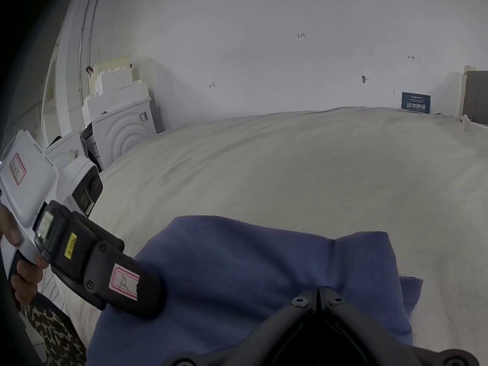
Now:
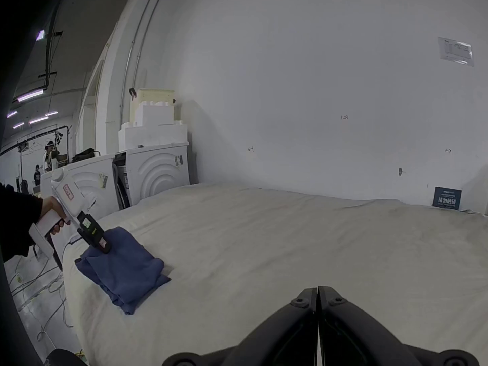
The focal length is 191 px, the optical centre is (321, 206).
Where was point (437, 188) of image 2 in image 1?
[404, 94]
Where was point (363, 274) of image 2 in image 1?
[323, 139]
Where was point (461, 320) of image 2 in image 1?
[436, 164]
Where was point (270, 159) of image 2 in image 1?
[232, 89]
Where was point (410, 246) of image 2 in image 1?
[374, 124]
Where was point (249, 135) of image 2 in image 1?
[208, 72]
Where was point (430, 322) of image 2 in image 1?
[400, 162]
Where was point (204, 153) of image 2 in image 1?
[167, 103]
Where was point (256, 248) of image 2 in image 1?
[216, 143]
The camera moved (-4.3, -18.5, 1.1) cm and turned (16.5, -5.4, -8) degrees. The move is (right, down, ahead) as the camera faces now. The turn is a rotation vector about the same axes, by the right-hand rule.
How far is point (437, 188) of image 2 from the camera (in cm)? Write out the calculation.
In image 1: (404, 94)
Lens distortion: too large to triangulate
Depth by eye ≈ 96.8 cm
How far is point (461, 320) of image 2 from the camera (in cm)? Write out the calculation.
In image 1: (436, 164)
Lens distortion: too large to triangulate
Depth by eye ≈ 26.6 cm
